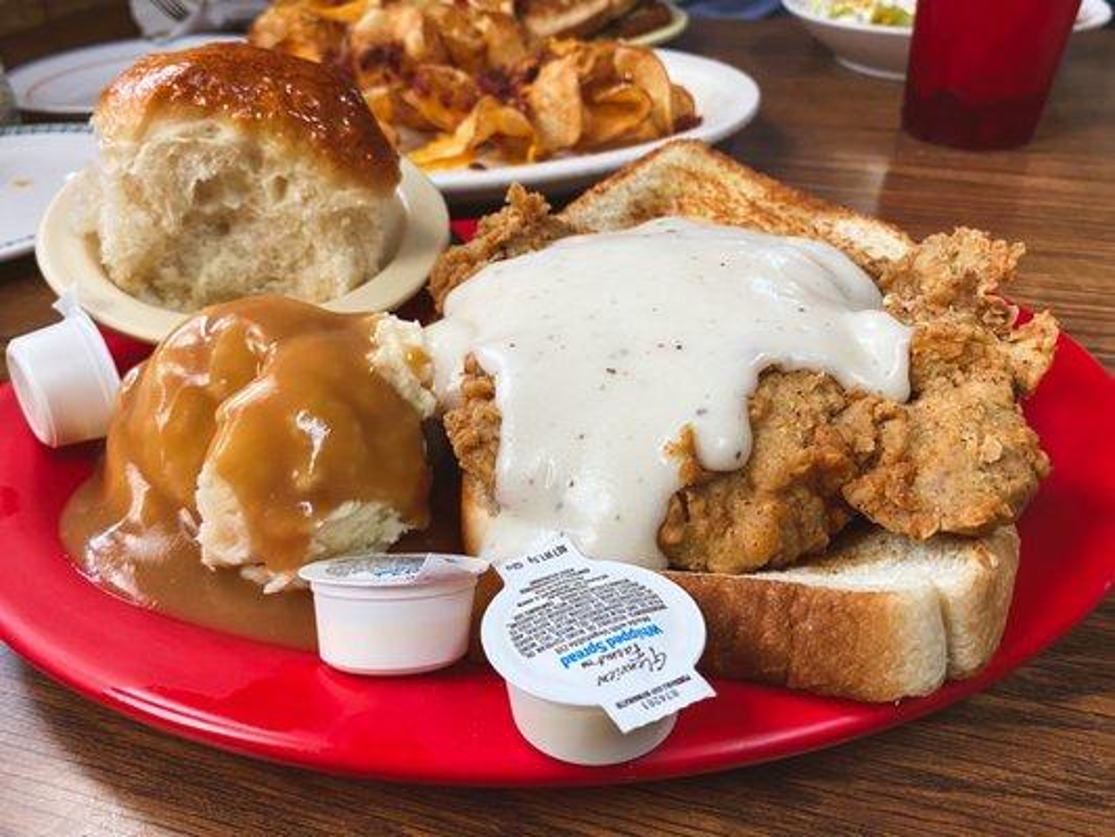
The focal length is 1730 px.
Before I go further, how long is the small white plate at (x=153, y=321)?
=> 10.9cm
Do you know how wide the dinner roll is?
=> 7.8cm
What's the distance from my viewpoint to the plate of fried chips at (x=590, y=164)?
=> 55.4cm
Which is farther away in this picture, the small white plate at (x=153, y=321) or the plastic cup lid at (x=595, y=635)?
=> the small white plate
